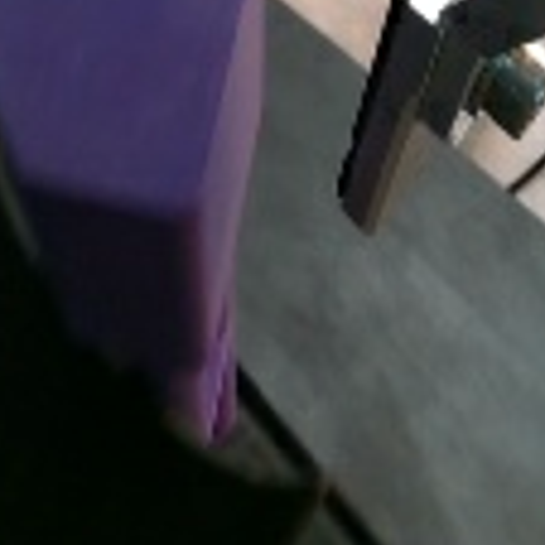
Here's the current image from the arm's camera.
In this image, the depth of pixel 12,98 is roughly 11.3 centimetres.
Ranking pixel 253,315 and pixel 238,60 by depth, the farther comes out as pixel 253,315.
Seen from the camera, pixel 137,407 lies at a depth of 15.8 centimetres.
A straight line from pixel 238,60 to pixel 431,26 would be 3.1 centimetres long.
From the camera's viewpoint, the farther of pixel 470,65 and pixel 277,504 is pixel 277,504.
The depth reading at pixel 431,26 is 10.9 centimetres.
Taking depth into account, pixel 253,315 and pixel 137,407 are 25.2 centimetres apart.
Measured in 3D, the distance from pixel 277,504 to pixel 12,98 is 7.4 centimetres.
